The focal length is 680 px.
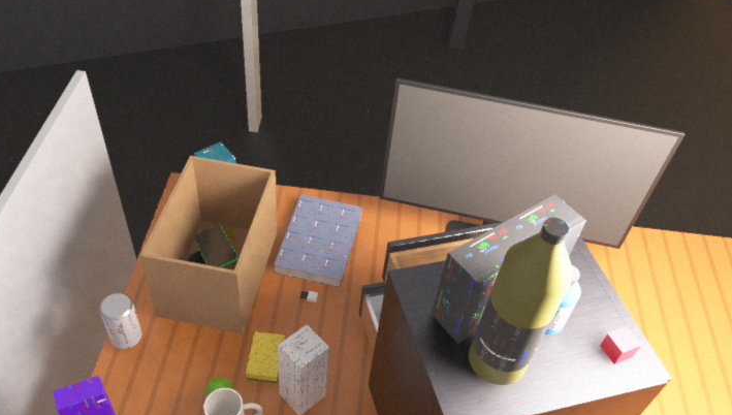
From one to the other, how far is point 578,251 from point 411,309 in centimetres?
33.3

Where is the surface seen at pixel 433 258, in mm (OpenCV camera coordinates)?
(124, 94, 1263)

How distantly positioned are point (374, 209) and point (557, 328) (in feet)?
2.57

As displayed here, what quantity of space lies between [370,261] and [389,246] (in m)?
0.46

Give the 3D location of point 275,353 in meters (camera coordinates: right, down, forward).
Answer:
(-0.194, 0.311, 1.443)

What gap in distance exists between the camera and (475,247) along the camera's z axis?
99.4 cm

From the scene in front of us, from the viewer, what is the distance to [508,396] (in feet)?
3.31

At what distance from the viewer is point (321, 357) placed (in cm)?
127.7

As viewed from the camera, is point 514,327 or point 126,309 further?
point 126,309

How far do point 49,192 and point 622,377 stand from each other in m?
1.21

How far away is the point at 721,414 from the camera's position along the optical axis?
4.815 feet

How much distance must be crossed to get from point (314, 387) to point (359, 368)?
153 millimetres

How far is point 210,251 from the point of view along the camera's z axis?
1516 millimetres

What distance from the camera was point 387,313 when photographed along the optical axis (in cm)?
119.5

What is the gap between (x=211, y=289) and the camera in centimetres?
139.4

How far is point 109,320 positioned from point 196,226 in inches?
14.65

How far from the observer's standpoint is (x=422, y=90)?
139.4cm

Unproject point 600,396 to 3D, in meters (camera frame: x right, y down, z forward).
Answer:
(0.348, 0.282, 1.023)

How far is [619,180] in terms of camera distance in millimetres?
1454
